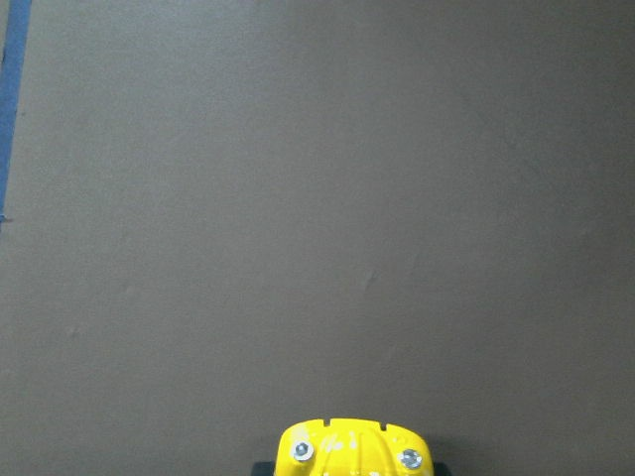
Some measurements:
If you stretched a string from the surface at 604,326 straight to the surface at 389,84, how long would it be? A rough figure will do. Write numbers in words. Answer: one hundred thirty-three millimetres
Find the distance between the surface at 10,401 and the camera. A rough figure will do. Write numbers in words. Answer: one hundred eighty-eight millimetres
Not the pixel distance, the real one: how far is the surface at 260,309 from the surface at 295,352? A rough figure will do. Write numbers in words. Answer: twenty-two millimetres
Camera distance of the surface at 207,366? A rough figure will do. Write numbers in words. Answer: one hundred eighty-seven millimetres
